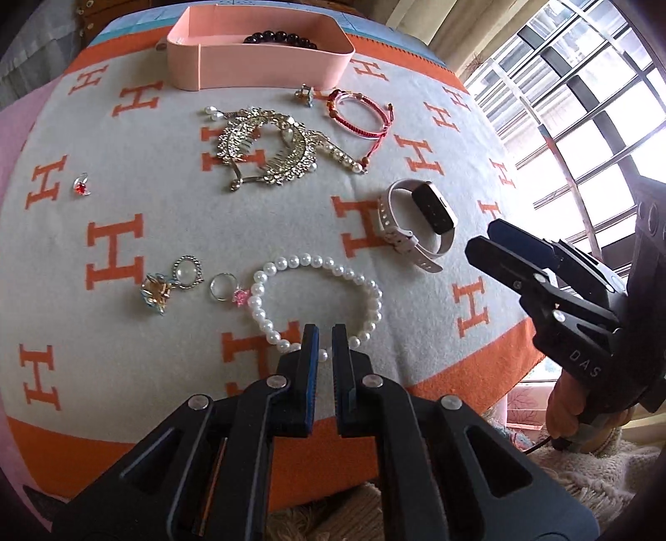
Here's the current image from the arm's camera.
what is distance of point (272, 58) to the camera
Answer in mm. 163 mm
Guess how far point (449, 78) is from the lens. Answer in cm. 35.0 cm
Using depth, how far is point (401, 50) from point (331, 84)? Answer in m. 0.262 m
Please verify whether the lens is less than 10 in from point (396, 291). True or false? True
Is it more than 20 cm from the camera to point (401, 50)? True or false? True
